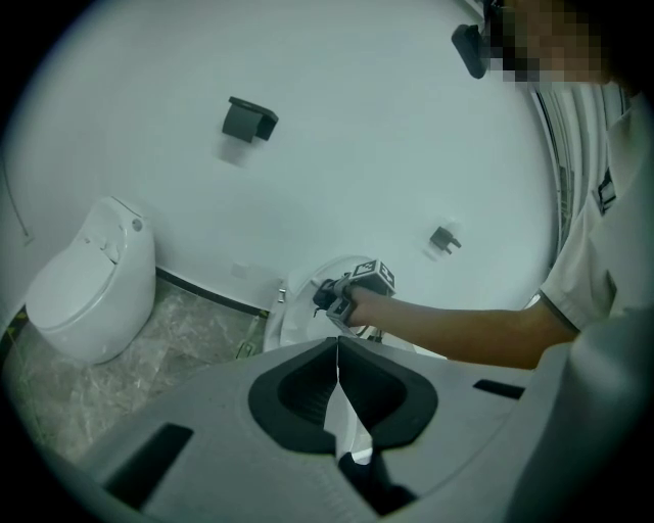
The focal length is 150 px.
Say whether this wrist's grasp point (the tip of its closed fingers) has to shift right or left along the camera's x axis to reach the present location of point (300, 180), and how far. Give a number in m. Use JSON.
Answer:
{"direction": "left", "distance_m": 0.142}

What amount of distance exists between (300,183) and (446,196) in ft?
2.500

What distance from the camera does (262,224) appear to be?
2.217 feet

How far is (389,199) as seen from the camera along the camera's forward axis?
2.268ft

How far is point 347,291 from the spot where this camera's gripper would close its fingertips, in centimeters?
21.6

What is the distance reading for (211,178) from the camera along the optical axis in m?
0.523

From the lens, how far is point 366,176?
0.623 metres

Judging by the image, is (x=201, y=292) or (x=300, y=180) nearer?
(x=300, y=180)

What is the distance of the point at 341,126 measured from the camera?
1.639 feet

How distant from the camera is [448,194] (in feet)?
2.281

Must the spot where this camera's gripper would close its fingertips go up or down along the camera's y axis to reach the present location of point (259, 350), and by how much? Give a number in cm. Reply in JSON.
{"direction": "down", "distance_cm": 48.4}

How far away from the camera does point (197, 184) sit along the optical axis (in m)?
0.520

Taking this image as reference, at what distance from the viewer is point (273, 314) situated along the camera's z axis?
60.1 centimetres

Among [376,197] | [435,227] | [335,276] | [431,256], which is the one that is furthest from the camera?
[431,256]

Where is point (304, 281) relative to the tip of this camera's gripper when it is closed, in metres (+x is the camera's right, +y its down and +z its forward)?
(-0.100, 0.010, 0.382)

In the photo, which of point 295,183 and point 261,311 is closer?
point 295,183

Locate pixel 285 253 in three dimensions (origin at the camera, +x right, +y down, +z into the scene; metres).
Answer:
(-0.241, -0.041, 0.772)

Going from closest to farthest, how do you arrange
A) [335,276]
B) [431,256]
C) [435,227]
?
[335,276]
[435,227]
[431,256]

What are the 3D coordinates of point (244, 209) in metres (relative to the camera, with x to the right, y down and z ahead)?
(-0.399, -0.236, 0.628)

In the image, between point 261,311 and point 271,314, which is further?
point 261,311

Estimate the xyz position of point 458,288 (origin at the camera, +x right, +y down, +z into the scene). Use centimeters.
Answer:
(110.0, 23.5, 112.9)

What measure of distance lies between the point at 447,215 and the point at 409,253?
324 millimetres

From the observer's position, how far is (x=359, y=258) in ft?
1.651

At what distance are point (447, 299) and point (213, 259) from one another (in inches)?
70.34

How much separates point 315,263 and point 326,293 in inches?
17.37

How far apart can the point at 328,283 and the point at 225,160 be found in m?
0.653

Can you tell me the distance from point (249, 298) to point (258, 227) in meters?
0.491
